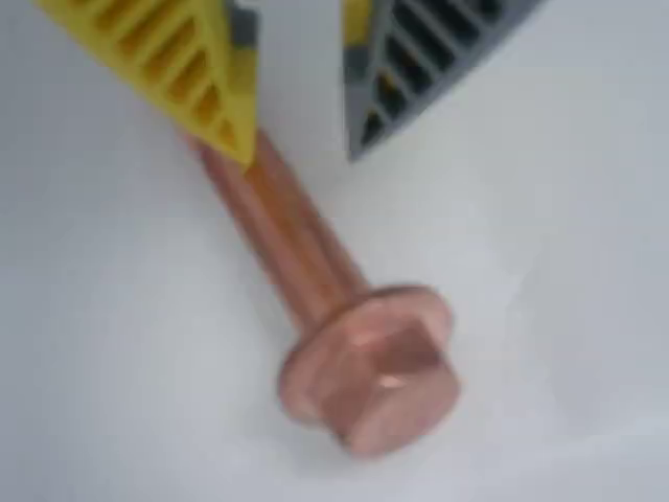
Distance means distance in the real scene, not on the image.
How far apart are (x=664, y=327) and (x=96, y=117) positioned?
0.677 ft

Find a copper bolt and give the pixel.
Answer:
[346,336]

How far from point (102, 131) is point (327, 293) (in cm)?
6.9

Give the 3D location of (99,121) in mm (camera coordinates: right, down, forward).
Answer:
(-55, -30, 117)

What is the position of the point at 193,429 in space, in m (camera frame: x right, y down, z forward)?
(-0.040, 0.056, 0.146)

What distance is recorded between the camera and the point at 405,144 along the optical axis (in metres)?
0.14

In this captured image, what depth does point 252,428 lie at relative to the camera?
15.0cm

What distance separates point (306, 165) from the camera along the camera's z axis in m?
0.13

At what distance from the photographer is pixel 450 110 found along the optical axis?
0.14 metres

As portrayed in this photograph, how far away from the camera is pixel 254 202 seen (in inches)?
4.34

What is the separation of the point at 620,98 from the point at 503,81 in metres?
0.04

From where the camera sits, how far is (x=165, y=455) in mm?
146

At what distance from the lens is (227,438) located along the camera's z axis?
0.15 m

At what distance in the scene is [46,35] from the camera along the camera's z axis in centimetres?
10.9

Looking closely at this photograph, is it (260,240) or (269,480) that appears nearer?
(260,240)

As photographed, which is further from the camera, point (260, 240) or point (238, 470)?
point (238, 470)

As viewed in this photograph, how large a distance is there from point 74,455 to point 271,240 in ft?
0.30
